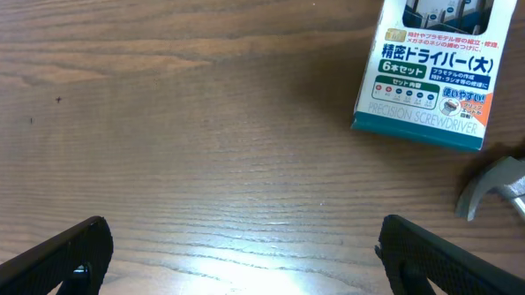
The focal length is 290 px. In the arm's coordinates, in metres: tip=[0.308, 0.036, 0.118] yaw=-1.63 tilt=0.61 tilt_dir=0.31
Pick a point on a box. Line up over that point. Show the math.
Box: at (425, 95)
Spot straight below the gripper: (281, 203)
Offset right in the image ~ 0.096 m
Offset up in the image ~ 0.073 m
Image right, in the arm's axes = (cos(yaw), sin(yaw)) = (cos(-1.63), sin(-1.63)) = (-0.059, -0.998)
Image up, in the arm's axes = (-sin(yaw), cos(yaw)) = (0.998, -0.059)
Move = offset right * image right + offset up * image up = 0.096 * (-0.059, -0.998) + 0.073 * (0.998, -0.059) = (0.067, -0.100) m
Goal = tip + move = (0.308, 0.036) + (0.067, -0.100) = (0.375, -0.064) m
Distance to move = sqrt(0.067**2 + (-0.100)**2) = 0.120 m
Already lined up (within 0.02 m)? 0.120 >= 0.02, so no
